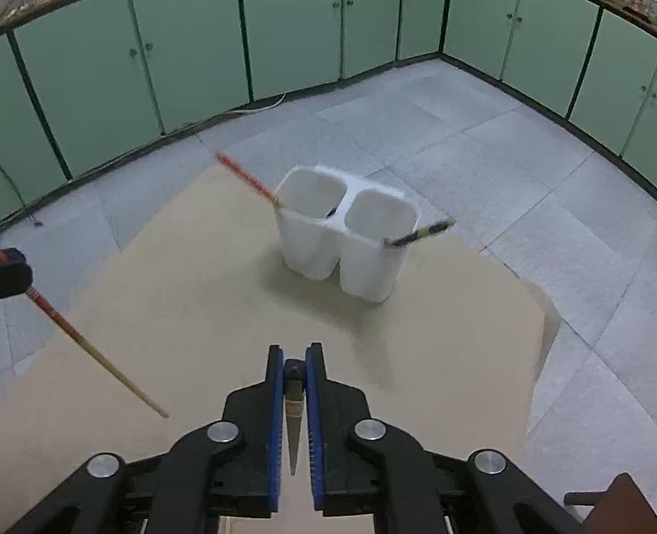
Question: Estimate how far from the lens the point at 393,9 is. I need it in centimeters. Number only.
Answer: 173.3

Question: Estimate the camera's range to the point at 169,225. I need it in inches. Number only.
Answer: 21.5

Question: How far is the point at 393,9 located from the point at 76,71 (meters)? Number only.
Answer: 1.592

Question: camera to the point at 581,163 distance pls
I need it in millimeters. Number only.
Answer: 1610

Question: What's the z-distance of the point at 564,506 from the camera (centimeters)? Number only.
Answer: 72.5

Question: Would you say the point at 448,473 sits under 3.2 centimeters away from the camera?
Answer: no

